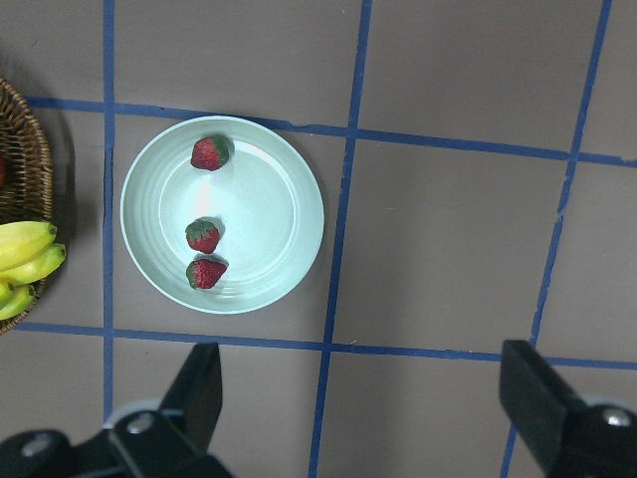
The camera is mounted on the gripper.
1. Camera distance of the point at x=570, y=195?
503 mm.
2. Camera distance of the plate at pixel x=270, y=214?
476 mm.
3. Camera distance of the berries at pixel x=203, y=235?
458 mm.
4. Camera distance of the point at x=316, y=421?
545 mm.
5. Camera distance of the point at x=553, y=201?
503 mm.
6. Camera distance of the point at x=138, y=87?
447 mm.
7. what is distance of the point at x=350, y=59 to the camera
455 mm.
8. How far away from the viewer does the point at x=221, y=153 sit?
440 mm.
